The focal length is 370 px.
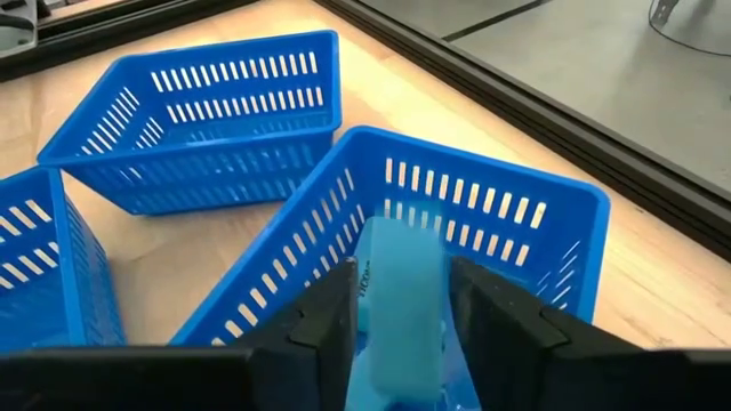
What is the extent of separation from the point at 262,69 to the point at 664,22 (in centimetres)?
277.5

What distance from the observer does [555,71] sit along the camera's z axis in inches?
73.43

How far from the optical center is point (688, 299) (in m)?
0.168

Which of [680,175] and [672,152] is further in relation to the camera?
[672,152]

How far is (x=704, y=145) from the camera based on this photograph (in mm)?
1442

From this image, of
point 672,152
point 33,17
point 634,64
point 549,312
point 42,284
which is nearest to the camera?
point 549,312

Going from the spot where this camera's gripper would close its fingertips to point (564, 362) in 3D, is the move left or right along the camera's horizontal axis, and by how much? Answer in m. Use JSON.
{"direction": "right", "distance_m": 0.018}

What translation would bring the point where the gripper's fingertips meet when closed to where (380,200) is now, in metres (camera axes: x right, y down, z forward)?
(-0.005, -0.022, 0.087)

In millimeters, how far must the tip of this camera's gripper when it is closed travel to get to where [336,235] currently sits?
76

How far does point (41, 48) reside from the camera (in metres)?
0.379

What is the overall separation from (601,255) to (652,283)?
80 millimetres

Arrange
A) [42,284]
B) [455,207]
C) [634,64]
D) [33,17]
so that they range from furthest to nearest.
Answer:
[634,64]
[33,17]
[42,284]
[455,207]

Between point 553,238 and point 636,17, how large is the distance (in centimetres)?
280.5

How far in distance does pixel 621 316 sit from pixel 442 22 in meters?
2.504

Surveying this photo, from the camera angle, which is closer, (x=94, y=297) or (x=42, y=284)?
(x=94, y=297)

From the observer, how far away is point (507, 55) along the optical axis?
6.579 feet

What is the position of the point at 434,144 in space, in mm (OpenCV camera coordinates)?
(28, -28, 164)

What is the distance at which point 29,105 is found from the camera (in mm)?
339

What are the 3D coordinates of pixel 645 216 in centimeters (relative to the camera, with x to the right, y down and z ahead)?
(15.0, 0.5, 19.9)

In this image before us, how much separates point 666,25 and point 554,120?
8.772ft

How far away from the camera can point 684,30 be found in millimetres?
2074

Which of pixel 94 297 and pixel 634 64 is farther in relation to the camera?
pixel 634 64

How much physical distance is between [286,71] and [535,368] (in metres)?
0.256

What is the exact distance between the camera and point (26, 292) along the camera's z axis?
0.642 feet

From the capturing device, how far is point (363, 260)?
178mm

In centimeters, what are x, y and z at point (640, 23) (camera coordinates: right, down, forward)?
(158.5, -108.3, 214.5)

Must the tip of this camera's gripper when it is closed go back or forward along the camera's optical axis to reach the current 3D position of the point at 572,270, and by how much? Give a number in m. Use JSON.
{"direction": "forward", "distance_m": 0.021}
